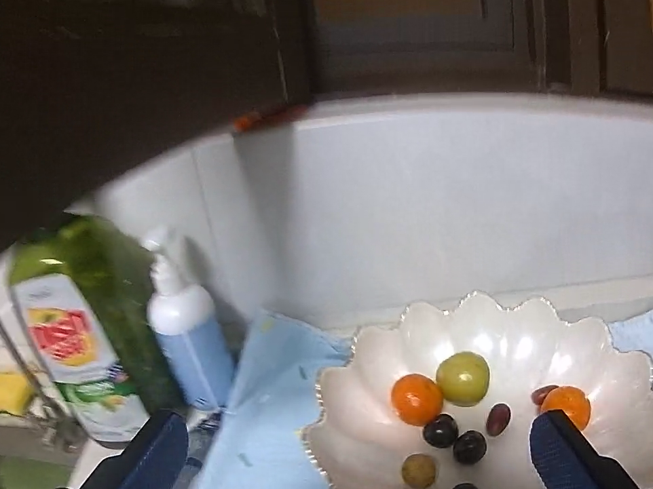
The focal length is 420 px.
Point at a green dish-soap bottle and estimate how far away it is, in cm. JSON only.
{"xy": [93, 321], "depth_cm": 27.4}
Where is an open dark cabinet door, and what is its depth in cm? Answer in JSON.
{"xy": [45, 36], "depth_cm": 8.2}
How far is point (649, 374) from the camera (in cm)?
27.8
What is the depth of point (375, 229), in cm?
36.9
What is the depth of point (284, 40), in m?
0.275
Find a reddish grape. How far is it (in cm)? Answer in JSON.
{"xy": [498, 420], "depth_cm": 32.6}
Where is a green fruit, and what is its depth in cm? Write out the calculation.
Pixel: (463, 376)
Edge pixels: (463, 351), (463, 406)
Span in the image = 406 − 351 = 55 px
Actual span ≈ 4.8 cm
Distance = focal length × actual span ÷ span in the image = 420 × 4.8 ÷ 55 = 36.7 cm
